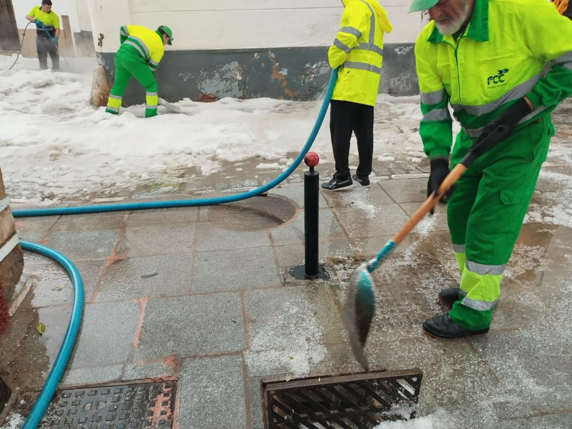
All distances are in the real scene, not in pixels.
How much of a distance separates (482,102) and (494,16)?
1.25 feet

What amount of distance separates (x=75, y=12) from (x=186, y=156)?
13869 millimetres

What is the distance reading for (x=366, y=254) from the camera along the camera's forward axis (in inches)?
137

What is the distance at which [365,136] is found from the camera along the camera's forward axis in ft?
15.4

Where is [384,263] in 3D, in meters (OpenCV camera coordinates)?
(0.75, 0.37, 3.34)

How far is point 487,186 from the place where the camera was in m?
2.22

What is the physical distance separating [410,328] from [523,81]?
4.77 ft

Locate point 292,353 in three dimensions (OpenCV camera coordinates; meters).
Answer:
(0.03, 0.76, 2.41)

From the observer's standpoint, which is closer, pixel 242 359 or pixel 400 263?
pixel 242 359

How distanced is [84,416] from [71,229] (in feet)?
7.84

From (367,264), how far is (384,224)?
1.78m

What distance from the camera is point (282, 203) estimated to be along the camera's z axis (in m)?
4.49

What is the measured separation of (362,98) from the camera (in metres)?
4.41

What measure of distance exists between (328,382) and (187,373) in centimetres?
82

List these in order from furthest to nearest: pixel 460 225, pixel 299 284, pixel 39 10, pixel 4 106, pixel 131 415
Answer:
pixel 39 10, pixel 4 106, pixel 299 284, pixel 460 225, pixel 131 415

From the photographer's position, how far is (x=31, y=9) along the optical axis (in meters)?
15.4

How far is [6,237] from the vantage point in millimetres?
2844

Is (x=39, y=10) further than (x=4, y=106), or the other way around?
(x=39, y=10)

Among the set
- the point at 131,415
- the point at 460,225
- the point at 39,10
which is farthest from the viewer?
the point at 39,10

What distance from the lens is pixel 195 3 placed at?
846 centimetres

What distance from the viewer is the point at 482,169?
89.6 inches

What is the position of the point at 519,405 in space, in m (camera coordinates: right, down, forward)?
(1.09, 0.89, 2.05)

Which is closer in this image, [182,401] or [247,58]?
[182,401]
